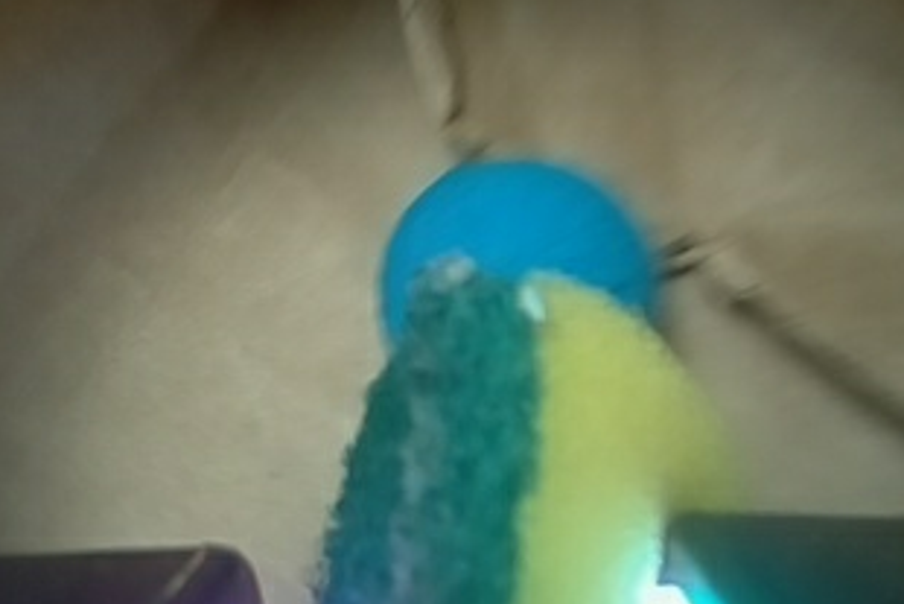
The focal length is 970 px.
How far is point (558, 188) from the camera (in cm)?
13.6
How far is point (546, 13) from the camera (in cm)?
17.3
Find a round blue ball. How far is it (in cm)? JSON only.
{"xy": [508, 214], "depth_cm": 13.4}
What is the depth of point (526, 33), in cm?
17.2
